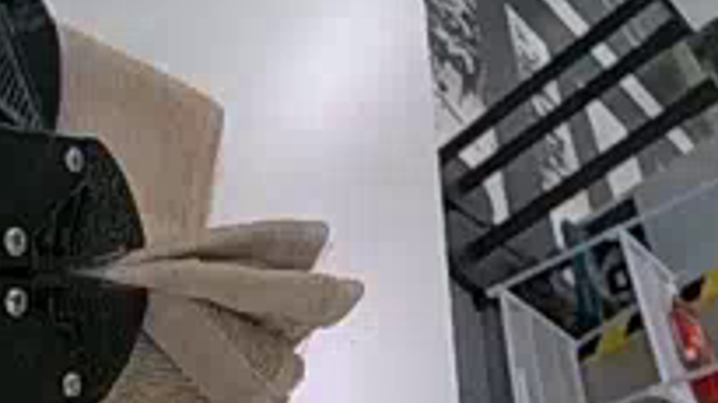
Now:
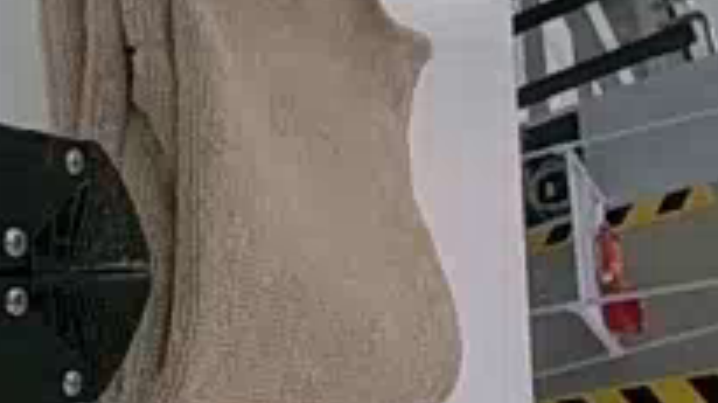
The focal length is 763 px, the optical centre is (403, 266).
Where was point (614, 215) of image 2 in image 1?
[690, 291]
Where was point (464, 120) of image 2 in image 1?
[347, 177]
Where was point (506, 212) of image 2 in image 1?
[415, 263]
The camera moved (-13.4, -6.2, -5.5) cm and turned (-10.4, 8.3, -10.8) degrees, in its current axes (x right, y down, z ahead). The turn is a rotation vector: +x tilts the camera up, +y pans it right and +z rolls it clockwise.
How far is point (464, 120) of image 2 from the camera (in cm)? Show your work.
Match in image 1: (347, 177)
Lens distortion: small
Corrected for the turn = (347, 177) rotated by (10.4, -8.3, 10.8) degrees = (262, 9)
Parallax in x = 262 - 464 = -202 px
Pixels from centre = 262 - 403 = -141 px
Depth = (focal length × move right - pixels from centre × move ahead) / parallax = (763 × (-13.4) - (-141) × (-5.5)) / (-202) = (-10224.2 - 775.5) / (-202) = -10999.7 / (-202) = 54.5 cm
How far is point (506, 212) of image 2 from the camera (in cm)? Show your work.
Match in image 1: (415, 263)
Lens distortion: small
Corrected for the turn = (415, 263) rotated by (10.4, -8.3, 10.8) degrees = (317, 115)
Parallax in x = 317 - 506 = -189 px
Pixels from centre = 317 - 403 = -86 px
Depth = (focal length × move right - pixels from centre × move ahead) / parallax = (763 × (-13.4) - (-86) × (-5.5)) / (-189) = (-10224.2 - 473) / (-189) = -10697.2 / (-189) = 56.6 cm
